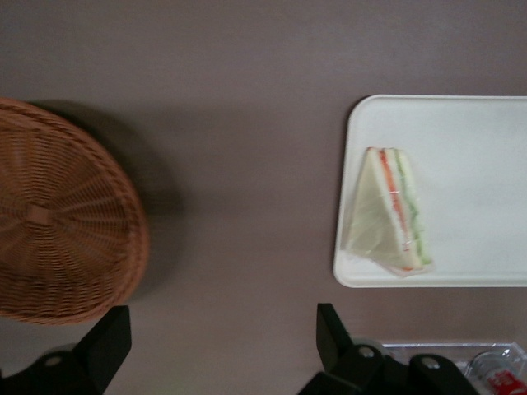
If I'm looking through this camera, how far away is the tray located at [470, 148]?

Its depth is about 39.5 cm.

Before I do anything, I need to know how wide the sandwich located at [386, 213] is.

Approximately 8.7 cm.

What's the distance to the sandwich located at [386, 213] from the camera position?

About 41.9 cm.

